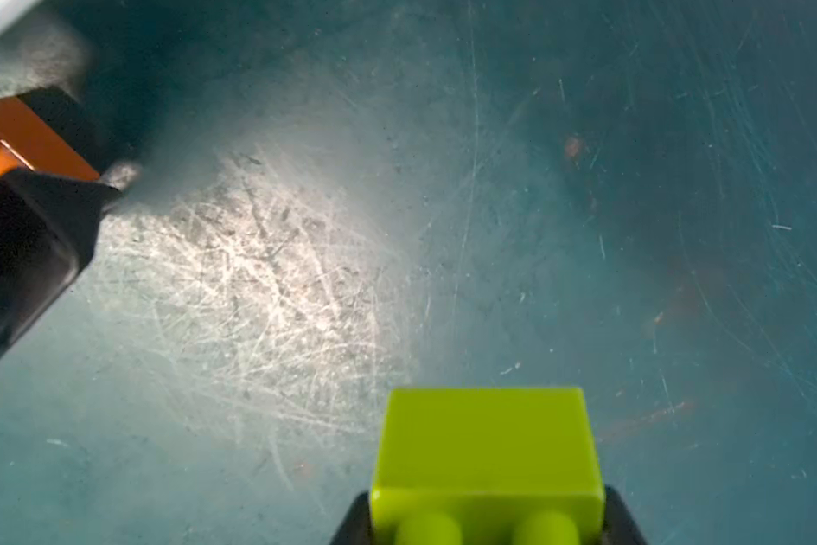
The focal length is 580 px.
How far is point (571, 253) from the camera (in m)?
0.198
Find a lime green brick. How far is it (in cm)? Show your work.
Position in the image: (488, 496)
Edge pixels: (371, 493), (603, 493)
Size in pixels = 603 - 371 = 232 px
Physical size ≈ 3.2 cm
Depth = focal length · physical size / size in pixels = 580 · 3.2 / 232 = 8.0 cm
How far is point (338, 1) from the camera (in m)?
0.172
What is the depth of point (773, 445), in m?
0.225
